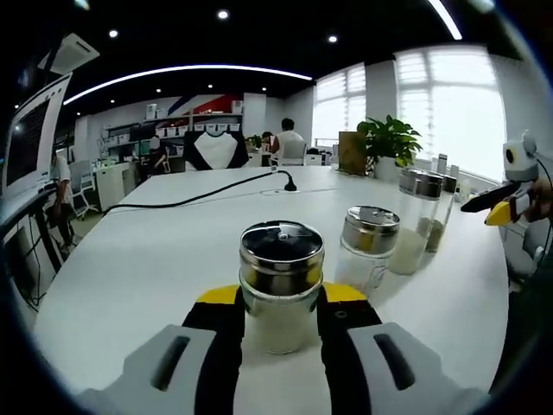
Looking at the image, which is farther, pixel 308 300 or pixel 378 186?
pixel 378 186

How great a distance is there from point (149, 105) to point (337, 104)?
4.727 metres

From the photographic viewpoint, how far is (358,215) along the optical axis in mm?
121

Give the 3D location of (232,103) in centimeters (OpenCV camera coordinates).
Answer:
(-141.5, -286.0, 436.6)

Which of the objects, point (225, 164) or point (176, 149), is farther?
point (176, 149)

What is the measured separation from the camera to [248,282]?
82mm

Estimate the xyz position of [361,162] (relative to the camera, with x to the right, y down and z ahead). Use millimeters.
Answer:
(434, -239, 911)

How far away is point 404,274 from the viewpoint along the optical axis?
0.171 metres

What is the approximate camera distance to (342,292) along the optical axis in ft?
0.299

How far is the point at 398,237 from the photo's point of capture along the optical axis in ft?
0.563

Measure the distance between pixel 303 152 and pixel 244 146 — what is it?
5.519ft

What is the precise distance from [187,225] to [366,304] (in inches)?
11.75

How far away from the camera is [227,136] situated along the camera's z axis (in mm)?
1184

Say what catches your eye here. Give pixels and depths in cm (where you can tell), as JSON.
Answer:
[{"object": "glass seasoning bottle", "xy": [282, 297]}, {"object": "potted plant", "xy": [388, 138], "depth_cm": 78.5}, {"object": "white table", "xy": [156, 259], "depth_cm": 18.4}, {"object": "black cable", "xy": [207, 194]}]

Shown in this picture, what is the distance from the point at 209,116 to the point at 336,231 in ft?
16.708

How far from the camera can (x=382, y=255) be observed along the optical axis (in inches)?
4.32

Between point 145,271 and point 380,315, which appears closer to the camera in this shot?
point 380,315

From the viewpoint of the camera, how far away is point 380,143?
816 millimetres
